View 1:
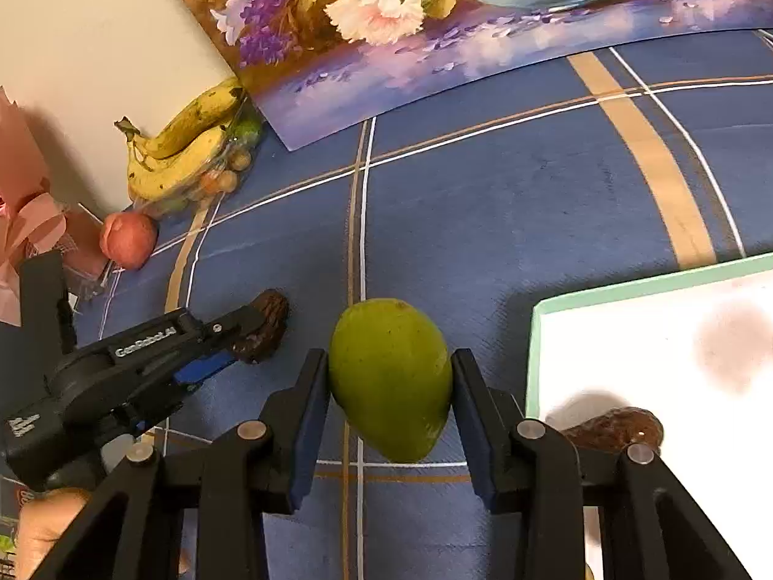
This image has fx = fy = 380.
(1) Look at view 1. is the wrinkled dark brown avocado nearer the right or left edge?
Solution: Right.
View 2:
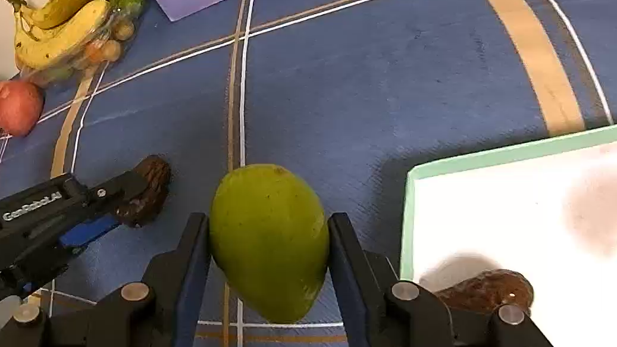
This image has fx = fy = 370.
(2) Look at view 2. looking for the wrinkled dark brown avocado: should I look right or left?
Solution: Right.
